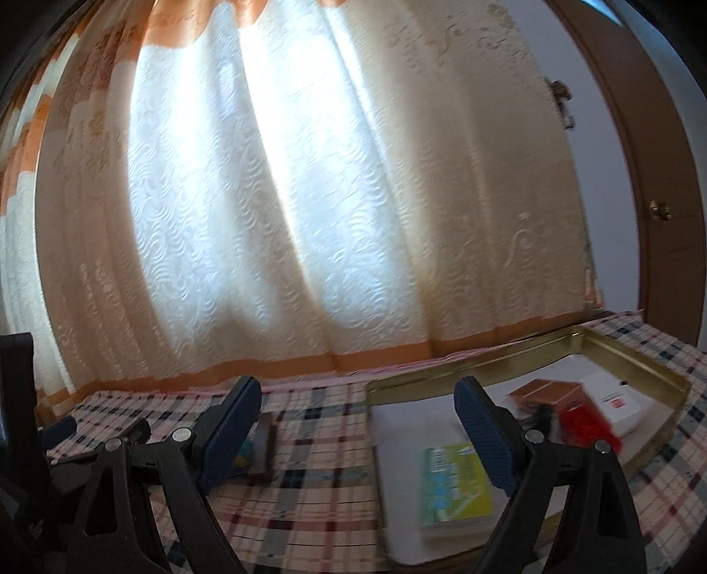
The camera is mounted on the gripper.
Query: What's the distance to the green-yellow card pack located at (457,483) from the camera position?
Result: approximately 5.5 inches
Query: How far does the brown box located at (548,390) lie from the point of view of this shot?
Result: approximately 7.7 inches
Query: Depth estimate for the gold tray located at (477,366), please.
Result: approximately 10.8 inches
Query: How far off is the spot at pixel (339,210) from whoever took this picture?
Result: approximately 12.8 inches
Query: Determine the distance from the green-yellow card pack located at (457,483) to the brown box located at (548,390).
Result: approximately 5.1 inches
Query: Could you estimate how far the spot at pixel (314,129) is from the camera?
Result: approximately 11.6 inches
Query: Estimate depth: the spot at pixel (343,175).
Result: approximately 12.3 inches
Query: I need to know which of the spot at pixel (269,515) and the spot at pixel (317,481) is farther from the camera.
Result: the spot at pixel (317,481)
